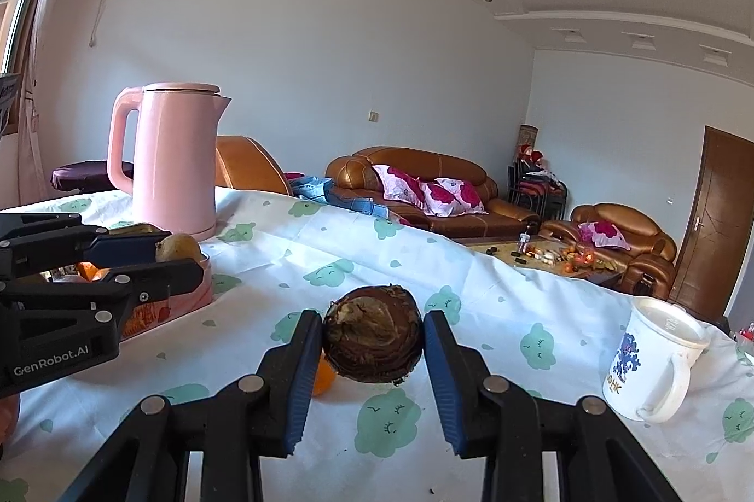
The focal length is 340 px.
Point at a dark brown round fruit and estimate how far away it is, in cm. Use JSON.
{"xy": [373, 336], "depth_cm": 10.6}
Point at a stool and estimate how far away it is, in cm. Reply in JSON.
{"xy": [87, 175], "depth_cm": 141.6}
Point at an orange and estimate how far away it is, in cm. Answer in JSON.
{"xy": [325, 378], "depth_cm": 21.6}
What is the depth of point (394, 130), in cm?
313.8
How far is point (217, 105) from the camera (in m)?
0.417
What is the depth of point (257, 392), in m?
0.070
